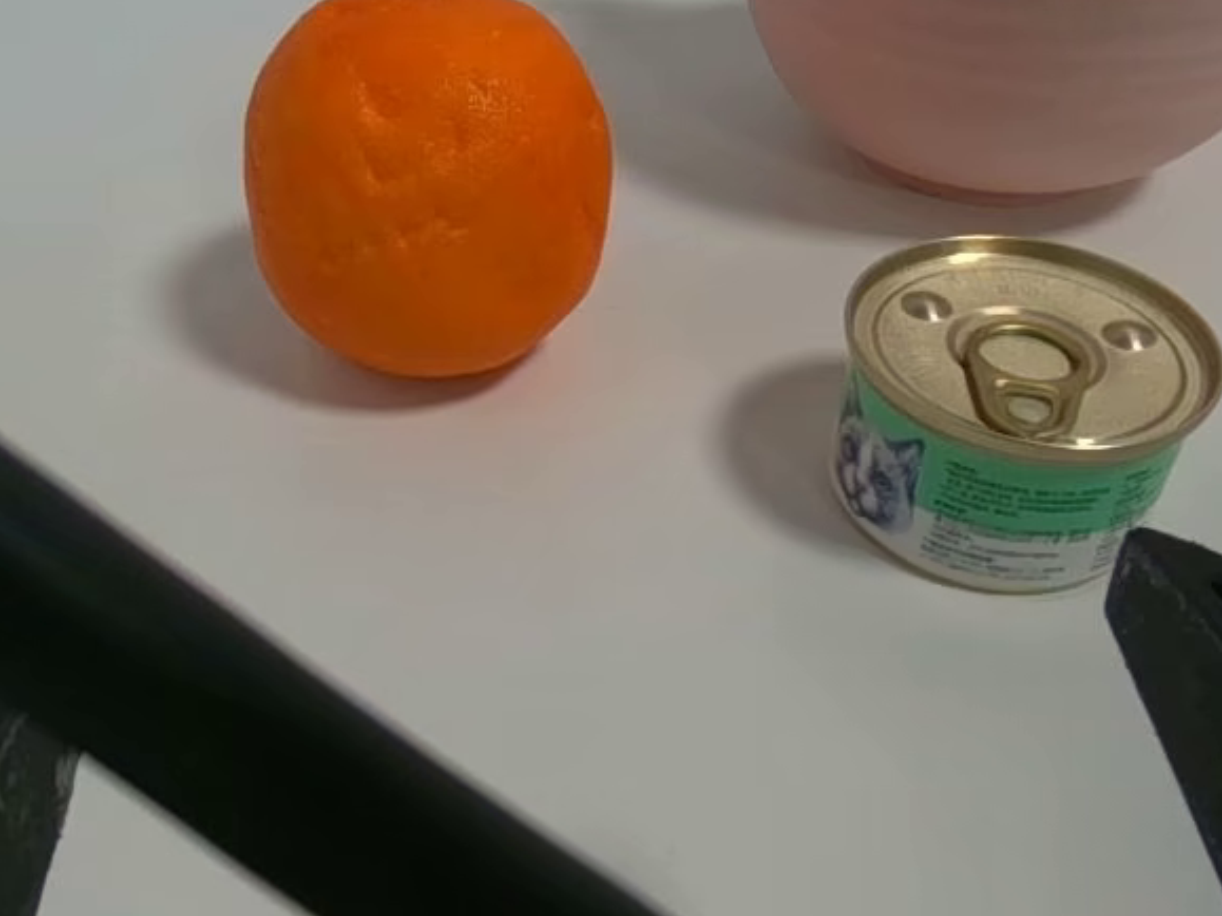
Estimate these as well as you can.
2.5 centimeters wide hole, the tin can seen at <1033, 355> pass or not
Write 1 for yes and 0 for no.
0
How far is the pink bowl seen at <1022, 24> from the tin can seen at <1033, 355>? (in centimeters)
8.4 centimeters.
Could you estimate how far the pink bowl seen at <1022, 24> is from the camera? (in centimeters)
27.7 centimeters.
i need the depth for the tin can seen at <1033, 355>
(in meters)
0.241 meters.
